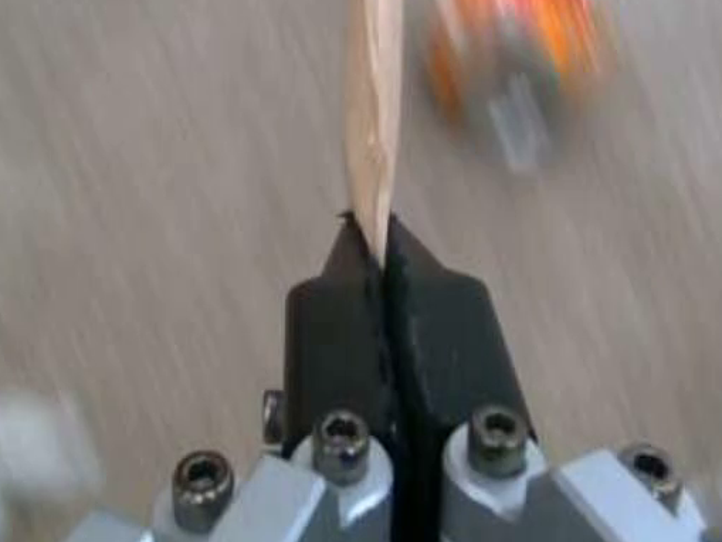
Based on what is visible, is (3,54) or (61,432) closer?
(61,432)

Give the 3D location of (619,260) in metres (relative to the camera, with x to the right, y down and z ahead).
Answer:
(0.124, -0.004, 0.341)

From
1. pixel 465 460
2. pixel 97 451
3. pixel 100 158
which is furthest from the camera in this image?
pixel 100 158

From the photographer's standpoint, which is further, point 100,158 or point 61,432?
point 100,158

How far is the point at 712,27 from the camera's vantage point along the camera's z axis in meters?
0.453

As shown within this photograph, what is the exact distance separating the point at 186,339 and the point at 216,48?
153 mm

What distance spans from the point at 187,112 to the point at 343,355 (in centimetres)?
27.1

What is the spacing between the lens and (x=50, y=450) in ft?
0.833

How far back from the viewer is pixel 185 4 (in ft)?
1.321

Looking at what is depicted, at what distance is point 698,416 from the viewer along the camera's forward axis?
0.987ft

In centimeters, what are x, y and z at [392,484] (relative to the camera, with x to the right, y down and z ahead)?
(0.4, 2.2, 9.5)

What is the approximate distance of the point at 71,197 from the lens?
31.7 centimetres

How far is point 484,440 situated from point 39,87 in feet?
1.089

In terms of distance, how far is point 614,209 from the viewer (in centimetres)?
35.8

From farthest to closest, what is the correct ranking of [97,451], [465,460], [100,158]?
[100,158], [97,451], [465,460]

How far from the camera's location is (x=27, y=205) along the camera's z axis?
0.312m

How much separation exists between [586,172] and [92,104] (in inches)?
10.25

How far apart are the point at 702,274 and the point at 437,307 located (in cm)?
27.0

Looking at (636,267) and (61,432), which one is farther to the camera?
(636,267)

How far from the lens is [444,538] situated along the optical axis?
98 millimetres

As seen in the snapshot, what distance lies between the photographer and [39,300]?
28.6cm

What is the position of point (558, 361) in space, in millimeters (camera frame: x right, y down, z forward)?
(85, 29, 306)

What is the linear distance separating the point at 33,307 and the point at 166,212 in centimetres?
6.8
